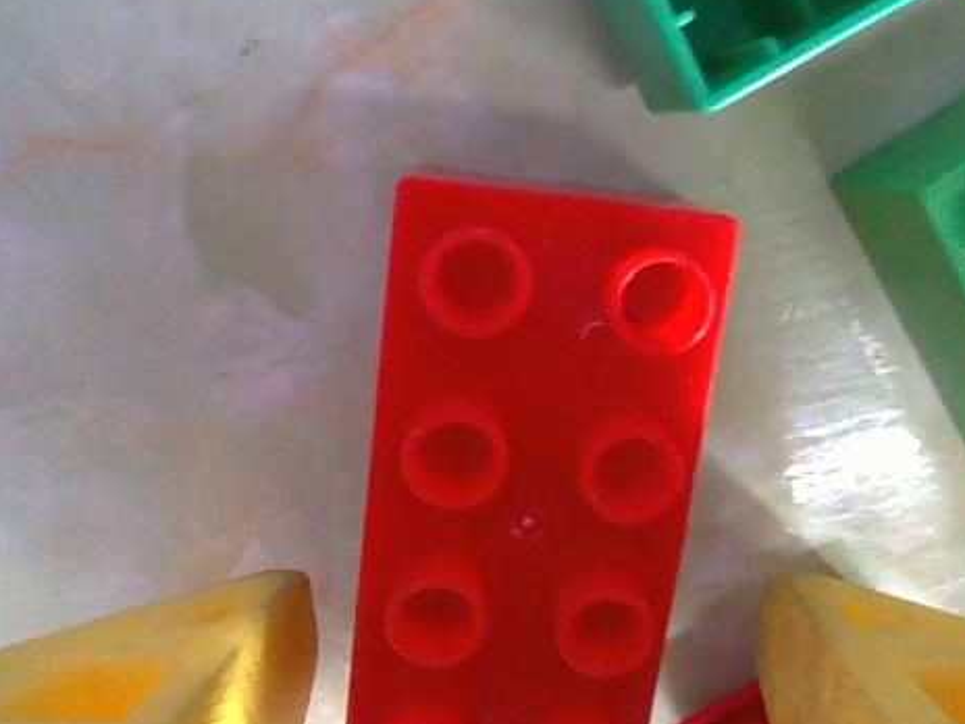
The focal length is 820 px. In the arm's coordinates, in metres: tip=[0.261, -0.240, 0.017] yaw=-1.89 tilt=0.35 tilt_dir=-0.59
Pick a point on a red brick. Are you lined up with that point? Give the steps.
Red brick: at (537, 504)
Spot straight below the gripper: (535, 560)
Gap right in the picture ≈ -0.001 m
Gap up in the picture ≈ 0.012 m
Picture right, in the arm's axes = (cos(yaw), sin(yaw)) = (cos(-1.89), sin(-1.89)) = (-0.314, -0.949)
Picture up, in the arm's axes = (-sin(yaw), cos(yaw)) = (0.949, -0.314)
Move = gap right × picture right + gap up × picture up = -0.001 × (-0.314, -0.949) + 0.012 × (0.949, -0.314) = (0.012, -0.003) m
Target = tip + move = (0.261, -0.240) + (0.012, -0.003) = (0.273, -0.243) m
Length of the move = √(0.012² + (-0.003)²) = 0.012 m
Lined up (within 0.02 m)? 0.012 < 0.02, so yes
